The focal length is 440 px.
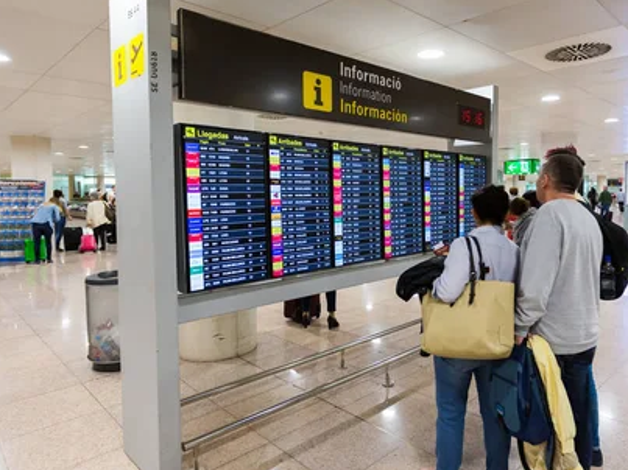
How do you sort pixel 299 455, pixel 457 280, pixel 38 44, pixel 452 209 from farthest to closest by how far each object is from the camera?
1. pixel 38 44
2. pixel 452 209
3. pixel 299 455
4. pixel 457 280

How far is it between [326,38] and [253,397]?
3.63 meters

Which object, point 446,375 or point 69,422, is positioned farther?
point 69,422

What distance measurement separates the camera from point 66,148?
14303 millimetres

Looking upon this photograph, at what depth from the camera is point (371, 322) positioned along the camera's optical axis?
17.4 ft

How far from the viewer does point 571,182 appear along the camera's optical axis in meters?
1.97

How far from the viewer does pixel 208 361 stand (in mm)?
4243

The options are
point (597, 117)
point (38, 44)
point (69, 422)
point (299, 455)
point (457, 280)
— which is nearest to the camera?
point (457, 280)

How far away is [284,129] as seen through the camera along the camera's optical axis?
9.93 meters

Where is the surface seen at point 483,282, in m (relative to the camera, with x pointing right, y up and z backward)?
(0.78, -0.22, -1.97)

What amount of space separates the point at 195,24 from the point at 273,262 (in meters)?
1.41

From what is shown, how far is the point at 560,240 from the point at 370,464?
163cm

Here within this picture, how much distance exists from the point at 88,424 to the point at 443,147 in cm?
1080

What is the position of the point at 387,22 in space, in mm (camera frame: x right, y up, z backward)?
(718, 2067, -4167)

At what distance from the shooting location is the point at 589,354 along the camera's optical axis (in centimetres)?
203

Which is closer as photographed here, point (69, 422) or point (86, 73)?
point (69, 422)

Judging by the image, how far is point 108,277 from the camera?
4328mm

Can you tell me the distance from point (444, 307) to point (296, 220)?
4.00 feet

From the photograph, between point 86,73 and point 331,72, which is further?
point 86,73

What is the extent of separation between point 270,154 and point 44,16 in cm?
299

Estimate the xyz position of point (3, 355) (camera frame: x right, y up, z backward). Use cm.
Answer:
(-297, -116, -451)

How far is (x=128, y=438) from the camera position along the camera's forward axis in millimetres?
2704

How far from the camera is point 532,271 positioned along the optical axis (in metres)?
1.92
